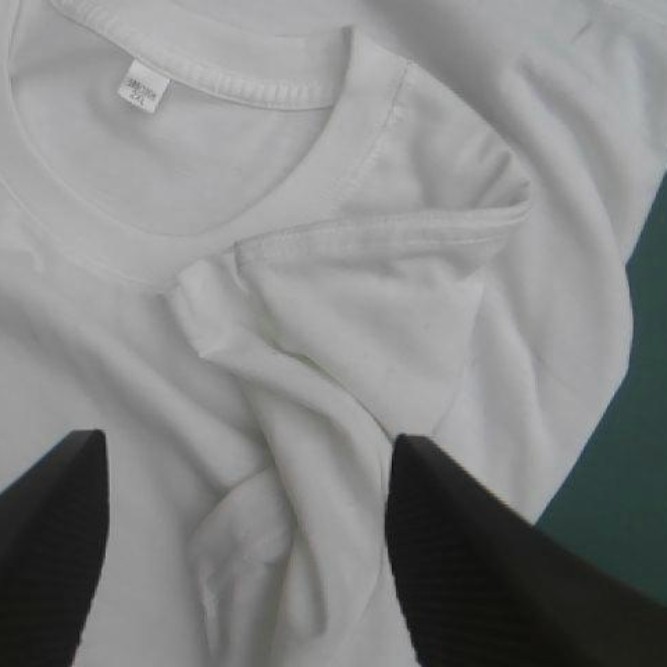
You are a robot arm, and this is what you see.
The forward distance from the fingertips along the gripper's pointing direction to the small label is 179 mm.
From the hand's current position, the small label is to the left.
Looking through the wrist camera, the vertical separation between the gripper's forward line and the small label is 56 mm up.
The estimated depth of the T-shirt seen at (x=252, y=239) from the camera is 250 mm.
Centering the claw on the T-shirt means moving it 3 mm to the right and 6 mm up.
